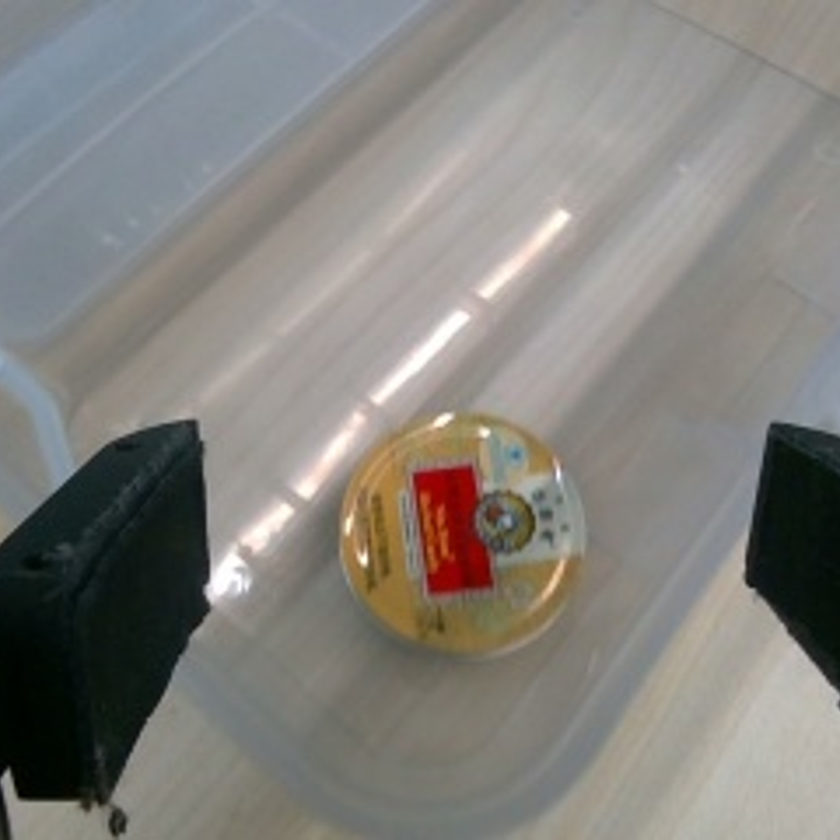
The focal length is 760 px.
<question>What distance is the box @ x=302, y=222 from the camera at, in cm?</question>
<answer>28.7 centimetres</answer>
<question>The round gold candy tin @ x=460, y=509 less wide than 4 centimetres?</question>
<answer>No</answer>
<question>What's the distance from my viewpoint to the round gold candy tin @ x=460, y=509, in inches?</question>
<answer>8.5 inches</answer>
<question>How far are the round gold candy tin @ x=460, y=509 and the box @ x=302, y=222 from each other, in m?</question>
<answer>0.135 metres</answer>
